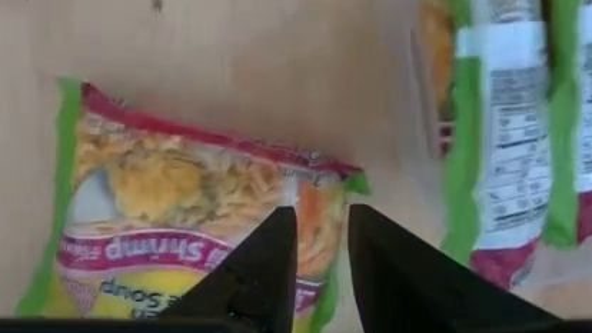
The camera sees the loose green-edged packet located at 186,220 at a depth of 199 millimetres.
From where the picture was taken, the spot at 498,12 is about 115 millimetres away.
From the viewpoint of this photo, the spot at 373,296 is 88 millimetres away.
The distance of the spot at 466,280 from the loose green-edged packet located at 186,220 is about 148 millimetres.
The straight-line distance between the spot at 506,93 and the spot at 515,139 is 13 millimetres.
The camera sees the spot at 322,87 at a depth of 225 millimetres.
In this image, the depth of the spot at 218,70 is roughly 218 millimetres.
